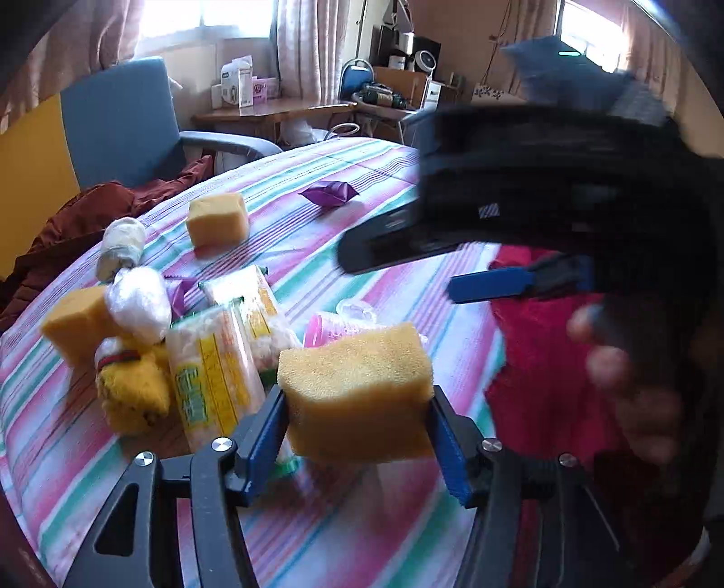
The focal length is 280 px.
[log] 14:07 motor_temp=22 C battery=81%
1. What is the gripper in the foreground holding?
A yellow sponge-like block
2. Of the point at (346, 437) and the packets @ (213, 376), which has the smaller depth? Tell me briefly.
The point at (346, 437) sits closer.
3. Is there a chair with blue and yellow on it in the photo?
Yes, at the left.
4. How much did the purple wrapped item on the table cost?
The photo doesn't show its price, so I can't tell.
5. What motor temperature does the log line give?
22 C
